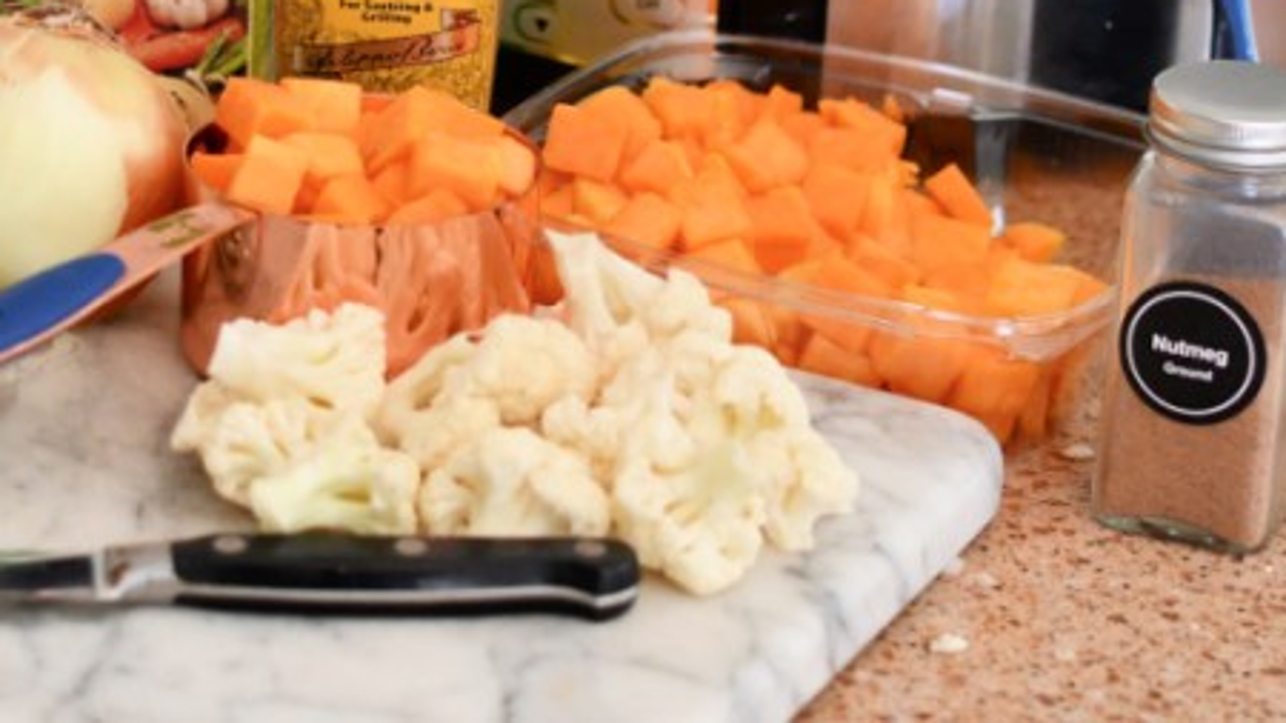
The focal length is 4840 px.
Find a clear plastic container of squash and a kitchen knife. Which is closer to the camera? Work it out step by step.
Clear plastic container of squash: pixel (858, 272), depth ≈ 128.9 cm
Kitchen knife: pixel (232, 578), depth ≈ 115.1 cm
Depths: 115.1 < 128.9
Closer to the camera: kitchen knife
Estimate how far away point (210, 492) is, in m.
1.210
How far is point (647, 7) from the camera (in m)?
1.423
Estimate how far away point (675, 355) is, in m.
1.195
